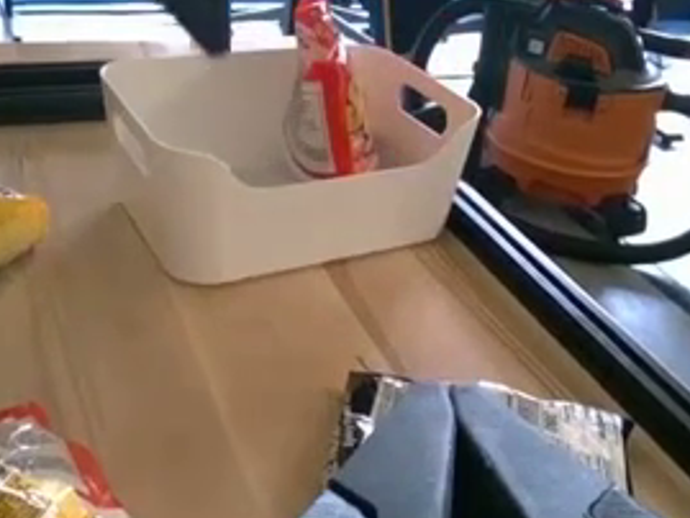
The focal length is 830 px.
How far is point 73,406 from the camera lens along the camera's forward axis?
361 millimetres

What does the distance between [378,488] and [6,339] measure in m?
0.358

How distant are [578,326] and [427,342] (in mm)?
80

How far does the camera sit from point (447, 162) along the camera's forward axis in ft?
1.541

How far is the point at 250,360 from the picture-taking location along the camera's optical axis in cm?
39.9

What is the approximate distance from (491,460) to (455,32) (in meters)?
2.846

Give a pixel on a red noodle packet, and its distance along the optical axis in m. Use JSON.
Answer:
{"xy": [321, 96], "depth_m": 0.504}

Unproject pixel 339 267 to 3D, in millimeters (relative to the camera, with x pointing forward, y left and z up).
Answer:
(480, 2, -5)

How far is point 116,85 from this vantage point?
47.4cm

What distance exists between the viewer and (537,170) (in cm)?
233.9

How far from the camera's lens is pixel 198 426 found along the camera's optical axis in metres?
0.358

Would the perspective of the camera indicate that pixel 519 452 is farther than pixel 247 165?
No

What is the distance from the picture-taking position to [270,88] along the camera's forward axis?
533 mm

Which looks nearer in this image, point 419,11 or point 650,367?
point 650,367

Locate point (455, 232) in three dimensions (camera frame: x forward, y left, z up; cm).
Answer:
(52.7, -7.0, 1.7)

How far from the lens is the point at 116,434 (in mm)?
348

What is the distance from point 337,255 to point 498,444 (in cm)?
39.3

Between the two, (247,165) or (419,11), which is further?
(419,11)
